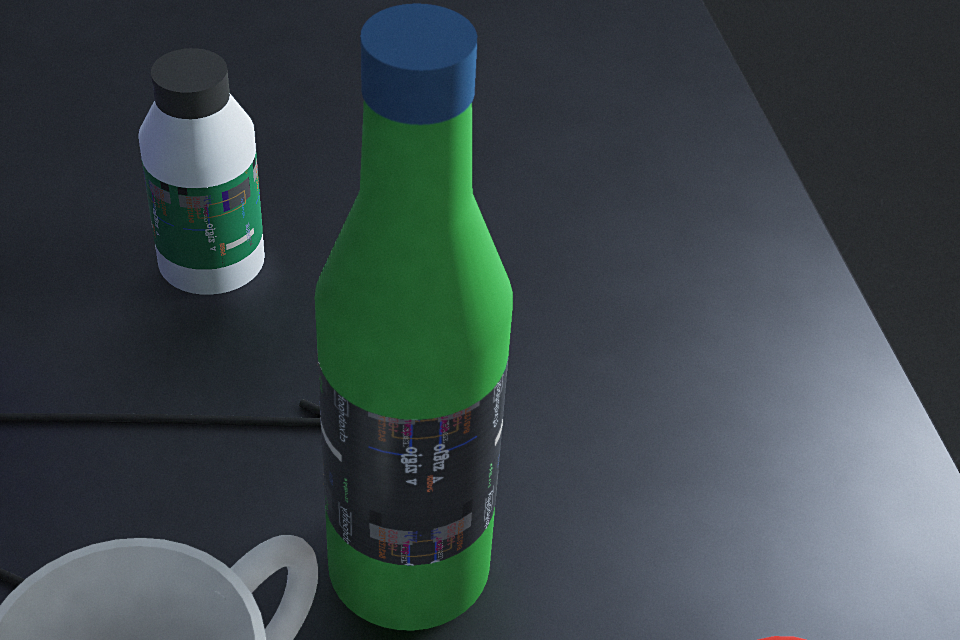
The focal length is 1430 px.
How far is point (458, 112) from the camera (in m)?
0.372
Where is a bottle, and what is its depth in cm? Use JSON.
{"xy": [413, 338], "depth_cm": 40.9}
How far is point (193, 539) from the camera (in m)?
0.534
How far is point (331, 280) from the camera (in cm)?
41.9
